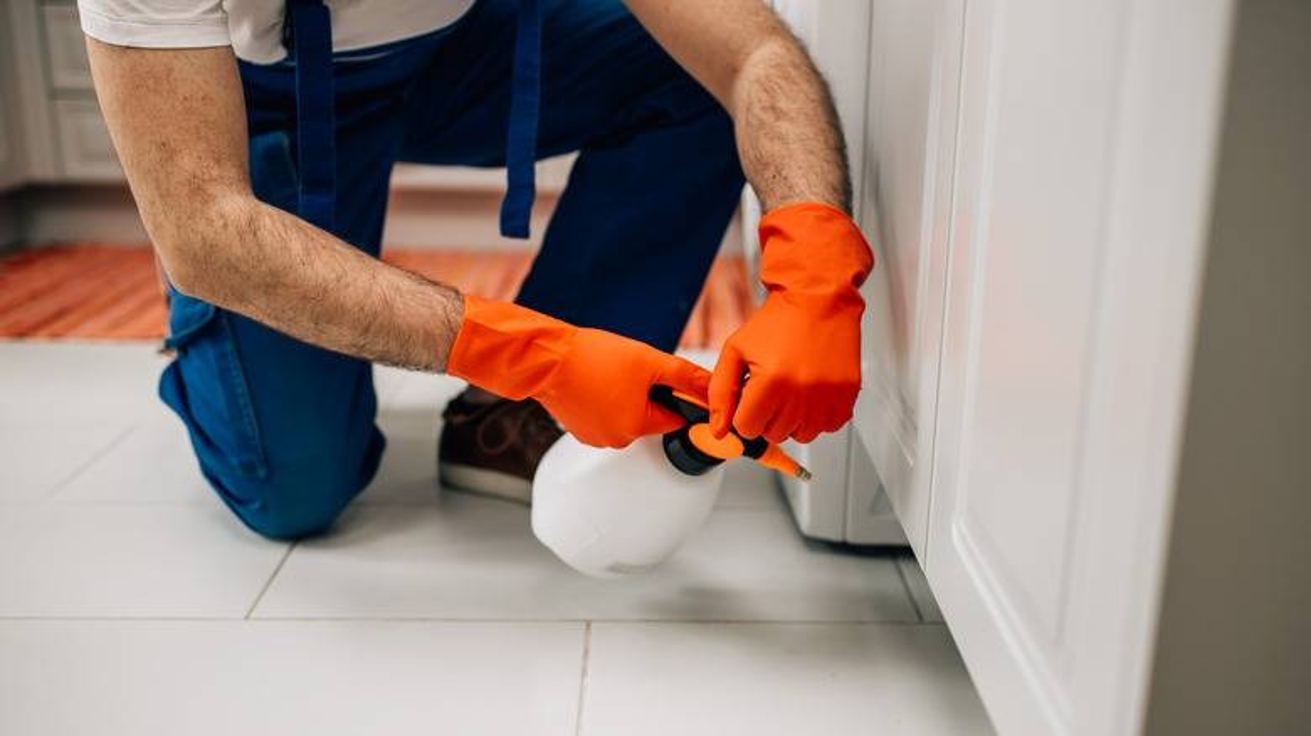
[request] What's the length of the vector from the brown leather shoe seen at (x=494, y=446) to the orange rubber glove seen at (x=572, y=372)?
A) 1.3 feet B) 0.9 feet
[reply] A) 1.3 feet
[request] Tell me the distance from the viewpoint to the surface at (x=607, y=189).
A) 5.3 feet B) 1.5 feet C) 2.9 feet D) 9.8 feet
[reply] A) 5.3 feet
[request] Guess how far the spray nozzle seen at (x=711, y=447) is from the lens.
A) 6.1 feet B) 4.1 feet
[reply] B) 4.1 feet
[request] For the surface at (x=1247, y=530) and the orange rubber glove seen at (x=572, y=372), which is farther from the camera?
A) the orange rubber glove seen at (x=572, y=372) B) the surface at (x=1247, y=530)
[reply] A) the orange rubber glove seen at (x=572, y=372)
[request] Which one's nearer, the white spray bottle seen at (x=637, y=491) or the brown leather shoe seen at (x=494, y=446)?
A) the brown leather shoe B) the white spray bottle
[reply] B) the white spray bottle
